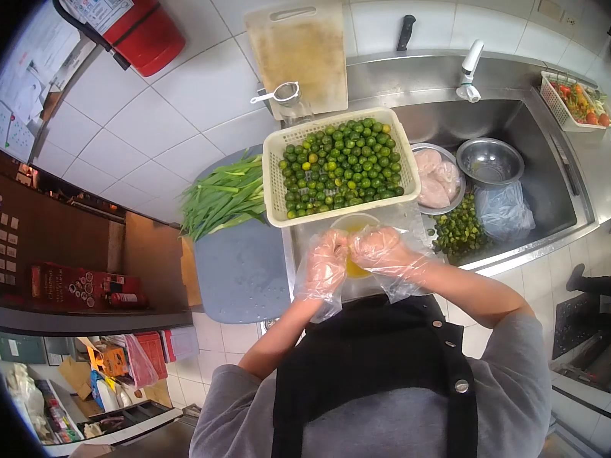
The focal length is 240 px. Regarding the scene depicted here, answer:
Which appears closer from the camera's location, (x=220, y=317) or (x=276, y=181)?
(x=276, y=181)

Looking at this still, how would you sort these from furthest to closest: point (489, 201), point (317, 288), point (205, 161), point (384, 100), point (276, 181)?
point (205, 161), point (489, 201), point (384, 100), point (276, 181), point (317, 288)

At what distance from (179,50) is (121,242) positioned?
2421 mm

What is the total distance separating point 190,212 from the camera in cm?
84.3

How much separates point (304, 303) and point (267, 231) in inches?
17.04

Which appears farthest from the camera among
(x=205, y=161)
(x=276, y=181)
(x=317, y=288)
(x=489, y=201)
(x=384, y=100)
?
(x=205, y=161)

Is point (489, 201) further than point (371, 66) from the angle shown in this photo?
Yes

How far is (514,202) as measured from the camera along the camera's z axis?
0.696 meters

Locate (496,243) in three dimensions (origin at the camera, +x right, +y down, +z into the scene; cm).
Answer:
(77.1, 6.4, 71.9)

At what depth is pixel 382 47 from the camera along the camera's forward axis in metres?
0.491

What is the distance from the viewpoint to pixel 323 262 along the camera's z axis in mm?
378

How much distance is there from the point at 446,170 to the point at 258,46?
784 millimetres

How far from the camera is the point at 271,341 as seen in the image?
360 mm

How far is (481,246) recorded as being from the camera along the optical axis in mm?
742

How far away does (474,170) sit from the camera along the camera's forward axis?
2.639 ft

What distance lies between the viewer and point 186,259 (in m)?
1.598

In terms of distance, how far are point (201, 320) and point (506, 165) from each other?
83.79 inches

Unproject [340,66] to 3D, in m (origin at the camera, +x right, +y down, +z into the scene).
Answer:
(0.085, -0.440, 0.519)

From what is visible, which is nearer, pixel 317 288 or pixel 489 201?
pixel 317 288

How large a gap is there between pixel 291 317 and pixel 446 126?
3.125 ft

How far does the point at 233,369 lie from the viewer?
0.316 metres

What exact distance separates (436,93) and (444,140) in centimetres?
28.1

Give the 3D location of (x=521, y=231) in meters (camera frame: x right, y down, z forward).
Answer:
(0.855, 0.014, 0.638)
